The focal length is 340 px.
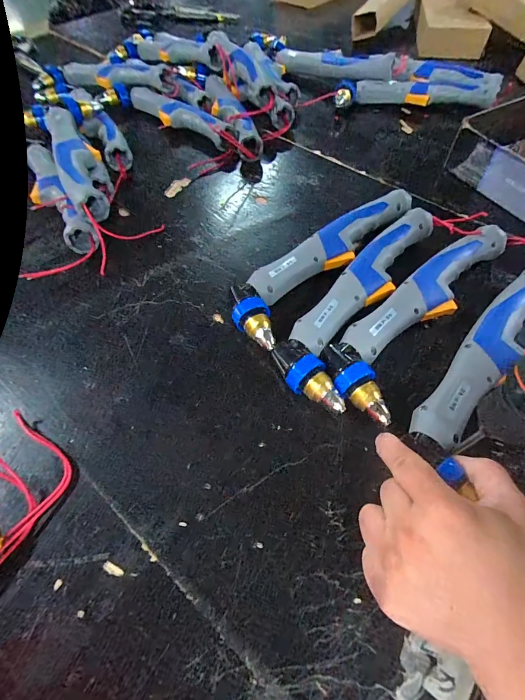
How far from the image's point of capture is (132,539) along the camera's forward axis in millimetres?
257

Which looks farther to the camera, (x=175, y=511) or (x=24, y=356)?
(x=24, y=356)

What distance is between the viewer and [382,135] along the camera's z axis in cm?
54.8

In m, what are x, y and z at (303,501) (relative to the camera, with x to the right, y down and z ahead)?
(0.032, 0.118, 0.266)

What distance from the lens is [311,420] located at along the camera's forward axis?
0.30 m

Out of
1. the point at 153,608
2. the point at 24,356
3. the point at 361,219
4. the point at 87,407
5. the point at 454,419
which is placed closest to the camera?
the point at 153,608

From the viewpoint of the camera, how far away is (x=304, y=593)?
0.773 ft

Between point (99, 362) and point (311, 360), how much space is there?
20.9cm

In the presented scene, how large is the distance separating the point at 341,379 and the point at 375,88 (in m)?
0.56

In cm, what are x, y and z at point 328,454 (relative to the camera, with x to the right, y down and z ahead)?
(5.5, 8.7, 28.5)

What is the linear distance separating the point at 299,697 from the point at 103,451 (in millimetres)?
219

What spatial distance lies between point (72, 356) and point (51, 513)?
0.486 ft

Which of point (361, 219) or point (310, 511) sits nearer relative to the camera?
point (310, 511)

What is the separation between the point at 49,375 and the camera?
1.104 ft

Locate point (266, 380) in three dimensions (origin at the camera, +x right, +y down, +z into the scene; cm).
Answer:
(0.4, 2.8, 32.3)

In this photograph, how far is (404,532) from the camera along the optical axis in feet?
0.67

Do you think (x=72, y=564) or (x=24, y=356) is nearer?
(x=72, y=564)

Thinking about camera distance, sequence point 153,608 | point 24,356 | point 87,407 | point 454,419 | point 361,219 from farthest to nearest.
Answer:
point 361,219 → point 24,356 → point 87,407 → point 454,419 → point 153,608

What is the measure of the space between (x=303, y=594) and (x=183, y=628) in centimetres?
8.4

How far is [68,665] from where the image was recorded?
0.22 metres

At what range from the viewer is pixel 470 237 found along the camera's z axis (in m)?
0.36

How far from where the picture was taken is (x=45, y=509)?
0.27 meters

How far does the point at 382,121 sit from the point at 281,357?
1.640ft
